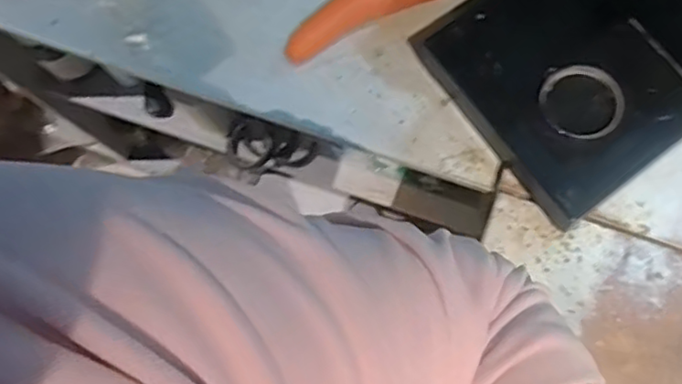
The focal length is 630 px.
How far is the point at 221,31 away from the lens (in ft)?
2.490

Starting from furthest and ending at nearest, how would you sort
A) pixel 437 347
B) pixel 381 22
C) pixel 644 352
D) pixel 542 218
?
pixel 381 22 > pixel 542 218 > pixel 644 352 > pixel 437 347

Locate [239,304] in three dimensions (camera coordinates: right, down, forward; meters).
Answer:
(-0.028, 0.032, 0.189)

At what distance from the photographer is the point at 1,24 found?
2.685 ft

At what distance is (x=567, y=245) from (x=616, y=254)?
52mm

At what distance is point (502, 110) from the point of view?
2.150 feet

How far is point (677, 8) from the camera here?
0.596m

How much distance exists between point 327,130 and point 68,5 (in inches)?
13.66

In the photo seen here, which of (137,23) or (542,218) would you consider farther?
(137,23)

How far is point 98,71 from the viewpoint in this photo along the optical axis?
1115 mm

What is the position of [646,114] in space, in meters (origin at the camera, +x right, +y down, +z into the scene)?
(0.307, -0.078, 0.588)

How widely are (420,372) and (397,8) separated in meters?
0.551

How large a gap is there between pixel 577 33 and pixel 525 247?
9.30 inches

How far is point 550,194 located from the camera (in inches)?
24.08

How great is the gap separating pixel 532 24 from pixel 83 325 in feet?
1.974

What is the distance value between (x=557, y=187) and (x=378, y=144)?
0.203m

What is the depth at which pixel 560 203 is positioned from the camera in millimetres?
598

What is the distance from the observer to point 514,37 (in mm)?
655

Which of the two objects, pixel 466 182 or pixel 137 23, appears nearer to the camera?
pixel 466 182

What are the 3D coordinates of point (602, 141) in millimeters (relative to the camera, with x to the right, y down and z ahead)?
(261, -51, 593)

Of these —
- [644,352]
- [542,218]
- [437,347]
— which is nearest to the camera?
[437,347]

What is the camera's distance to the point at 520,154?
642mm

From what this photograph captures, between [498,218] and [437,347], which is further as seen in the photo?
[498,218]
